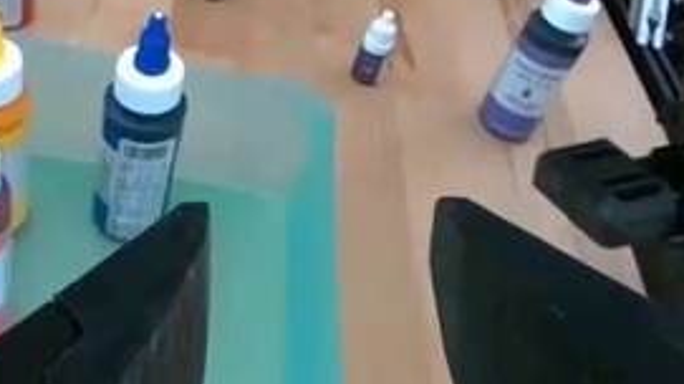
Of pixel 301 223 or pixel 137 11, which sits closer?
pixel 301 223

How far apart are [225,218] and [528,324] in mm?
331

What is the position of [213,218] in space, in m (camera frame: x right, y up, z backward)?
(-0.064, -0.013, -0.401)

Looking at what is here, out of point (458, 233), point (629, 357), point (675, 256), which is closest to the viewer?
point (629, 357)

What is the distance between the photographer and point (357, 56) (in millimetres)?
497

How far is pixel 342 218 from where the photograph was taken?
16.76 inches

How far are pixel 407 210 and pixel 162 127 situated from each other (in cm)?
16.2

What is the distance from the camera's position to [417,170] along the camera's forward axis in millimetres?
465

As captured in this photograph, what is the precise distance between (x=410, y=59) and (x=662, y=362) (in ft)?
1.56

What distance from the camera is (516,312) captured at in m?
0.08

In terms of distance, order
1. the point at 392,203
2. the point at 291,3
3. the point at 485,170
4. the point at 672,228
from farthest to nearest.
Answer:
the point at 291,3, the point at 485,170, the point at 392,203, the point at 672,228

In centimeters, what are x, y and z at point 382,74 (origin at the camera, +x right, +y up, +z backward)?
(2.4, 7.4, -51.4)

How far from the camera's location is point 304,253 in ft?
1.32

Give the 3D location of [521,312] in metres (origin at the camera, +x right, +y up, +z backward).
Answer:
(0.017, -0.011, -0.083)

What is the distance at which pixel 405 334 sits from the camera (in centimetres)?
39.0

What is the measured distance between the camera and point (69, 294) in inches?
2.94

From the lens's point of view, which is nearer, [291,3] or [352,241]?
[352,241]

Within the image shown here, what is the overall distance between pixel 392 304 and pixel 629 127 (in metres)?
0.24

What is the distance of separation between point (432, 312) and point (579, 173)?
95 mm

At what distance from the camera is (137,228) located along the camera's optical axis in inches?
14.56

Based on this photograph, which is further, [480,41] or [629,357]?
[480,41]

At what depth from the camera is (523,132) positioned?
0.50 m

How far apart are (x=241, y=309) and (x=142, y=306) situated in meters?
0.30
